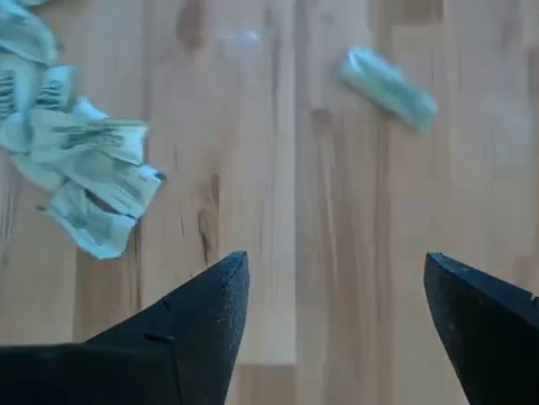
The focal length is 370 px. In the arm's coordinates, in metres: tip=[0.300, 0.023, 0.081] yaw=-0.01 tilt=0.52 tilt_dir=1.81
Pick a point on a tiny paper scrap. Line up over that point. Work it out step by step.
Tiny paper scrap: at (376, 79)
Spot straight below the gripper: (348, 261)
Gap right in the image ≈ 0.018 m
Gap up in the image ≈ 0.103 m
Image right, in the arm's axes = (cos(yaw), sin(yaw)) = (cos(-0.01), sin(-0.01)) = (1.000, -0.010)
Image up, in the arm's axes = (-sin(yaw), cos(yaw)) = (0.010, 1.000)
Move = gap right × image right + gap up × image up = 0.018 × (1.000, -0.010) + 0.103 × (0.010, 1.000) = (0.019, 0.103) m
New position = tip + move = (0.300, 0.023) + (0.019, 0.103) = (0.319, 0.126) m
Length of the move = √(0.019² + 0.103²) = 0.105 m
Lined up before moving (within 0.02 m)? 0.105 ≥ 0.02, so no
